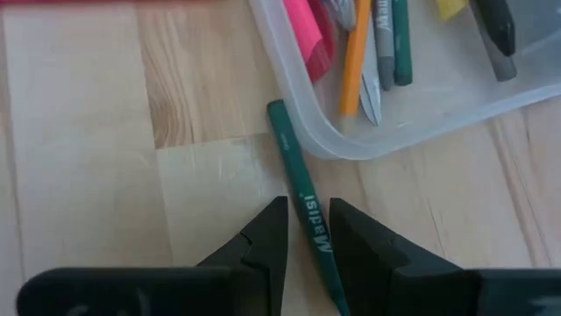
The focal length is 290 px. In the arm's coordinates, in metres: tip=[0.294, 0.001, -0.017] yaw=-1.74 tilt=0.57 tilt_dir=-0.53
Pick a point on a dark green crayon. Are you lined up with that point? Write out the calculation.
Dark green crayon: pixel (310, 215)
Spot straight below the gripper: (306, 209)
Error right in the picture ≈ 0.002 m
Error up in the picture ≈ -0.002 m
Picture right, in the arm's axes = (cos(yaw), sin(yaw)) = (cos(-1.74), sin(-1.74)) = (-0.168, -0.986)
Picture up, in the arm's axes = (-sin(yaw), cos(yaw)) = (0.986, -0.168)
Move = error right × picture right + error up × picture up = 0.002 × (-0.168, -0.986) + (-0.002) × (0.986, -0.168) = (-0.002, -0.002) m
Target = tip + move = (0.294, 0.001) + (-0.002, -0.002) = (0.292, -0.001) m
Length of the move = √((-0.002)² + (-0.002)²) = 0.003 m
Lined up (within 0.02 m)? 0.003 < 0.02, so yes
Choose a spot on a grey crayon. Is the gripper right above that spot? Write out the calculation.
Grey crayon: pixel (384, 14)
Spot straight below the gripper: (306, 209)
Error right in the picture ≈ 0.033 m
Error up in the picture ≈ 0.084 m
Picture right, in the arm's axes = (cos(yaw), sin(yaw)) = (cos(-1.74), sin(-1.74)) = (-0.168, -0.986)
Picture up, in the arm's axes = (-sin(yaw), cos(yaw)) = (0.986, -0.168)
Move = error right × picture right + error up × picture up = 0.033 × (-0.168, -0.986) + 0.084 × (0.986, -0.168) = (0.077, -0.047) m
Target = tip + move = (0.294, 0.001) + (0.077, -0.047) = (0.371, -0.046) m
Length of the move = √(0.077² + (-0.047)²) = 0.090 m
Lined up (within 0.02 m)? 0.090 ≥ 0.02, so no
